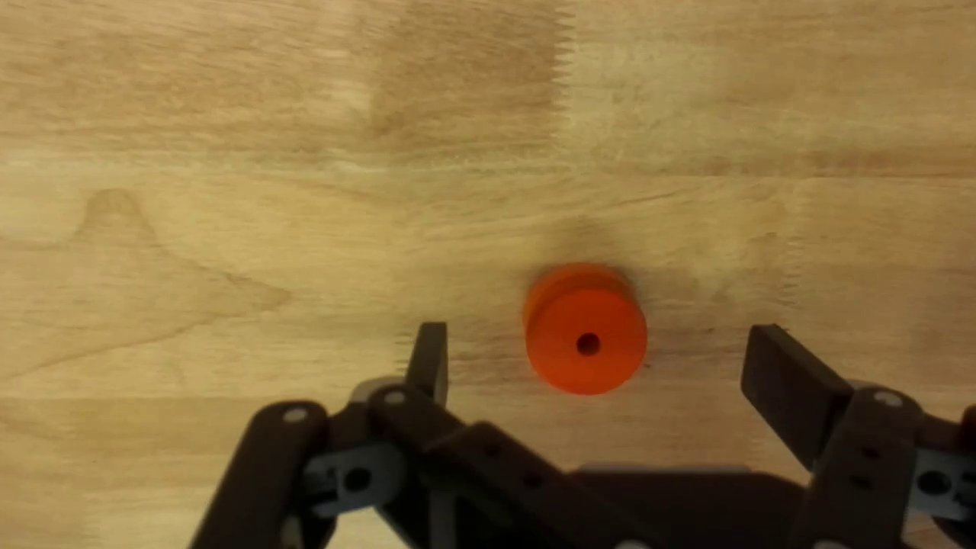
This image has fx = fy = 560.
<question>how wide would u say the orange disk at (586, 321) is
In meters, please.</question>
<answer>0.036 meters.</answer>
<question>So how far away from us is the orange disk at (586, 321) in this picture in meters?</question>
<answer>0.167 meters.</answer>
